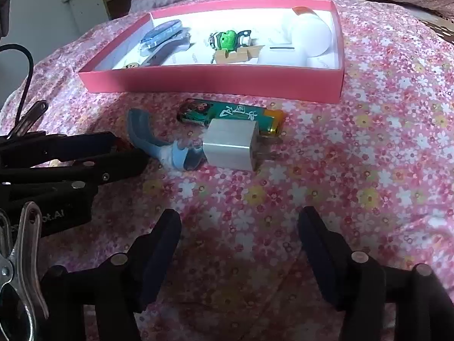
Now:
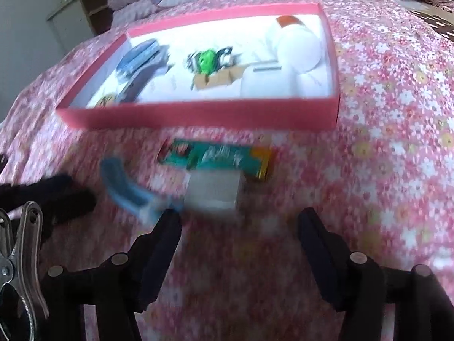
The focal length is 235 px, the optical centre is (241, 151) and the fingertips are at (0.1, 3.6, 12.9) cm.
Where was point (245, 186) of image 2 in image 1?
[257, 138]
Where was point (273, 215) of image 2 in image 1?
[281, 165]
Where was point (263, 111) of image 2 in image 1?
[276, 78]
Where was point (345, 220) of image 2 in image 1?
[345, 176]
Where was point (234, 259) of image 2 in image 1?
[243, 202]
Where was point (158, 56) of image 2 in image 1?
[180, 35]
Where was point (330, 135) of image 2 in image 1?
[334, 106]
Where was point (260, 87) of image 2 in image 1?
[275, 61]
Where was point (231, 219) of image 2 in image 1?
[243, 167]
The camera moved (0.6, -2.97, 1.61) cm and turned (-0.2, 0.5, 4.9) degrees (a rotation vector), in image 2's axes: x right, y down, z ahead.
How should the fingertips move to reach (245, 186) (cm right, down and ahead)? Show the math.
In image 1: (257, 138)
Lens distortion: small
With the camera's turn undone = (257, 138) rotated by (0.2, -0.5, -4.9) degrees = (254, 136)
Shift in y = 136 - 186 = -50 px
Pixels from centre = 136 - 151 = -15 px
Depth = (focal length * move down - pixels from centre * move ahead) / shift = (235 * (-2.97) - (-15) * 1.61) / (-50) = (-697.95 - (-24.15)) / (-50) = -673.8 / (-50) = 13.5 cm
Right of the camera = (x - centre x) * depth / focal length = (245 - 241) * 13.5 / 235 = 0.2 cm
Down from the camera = (y - centre y) * depth / focal length = (186 - 151) * 13.5 / 235 = 2.0 cm
From the fingertips = (right, down, depth) - fingertips = (0.2, 2.0, 13.5) - (0.1, 3.6, 12.9) = (0.1, -1.6, 0.6) cm
Between the fingers? maybe
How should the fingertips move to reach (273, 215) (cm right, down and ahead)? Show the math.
In image 1: (281, 165)
Lens distortion: small
With the camera's turn undone = (281, 165) rotated by (0.2, -0.5, -4.9) degrees = (280, 161)
Shift in y = 161 - 215 = -54 px
Pixels from centre = 161 - 151 = 10 px
Depth = (focal length * move down - pixels from centre * move ahead) / shift = (235 * (-2.97) - 10 * 1.61) / (-54) = (-697.95 - 16.1) / (-54) = -714.05 / (-54) = 13.2 cm
Right of the camera = (x - centre x) * depth / focal length = (273 - 241) * 13.2 / 235 = 1.8 cm
Down from the camera = (y - centre y) * depth / focal length = (215 - 151) * 13.2 / 235 = 3.6 cm
From the fingertips = (right, down, depth) - fingertips = (1.8, 3.6, 13.2) - (0.1, 3.6, 12.9) = (1.7, 0.0, 0.3) cm
Between the fingers? yes
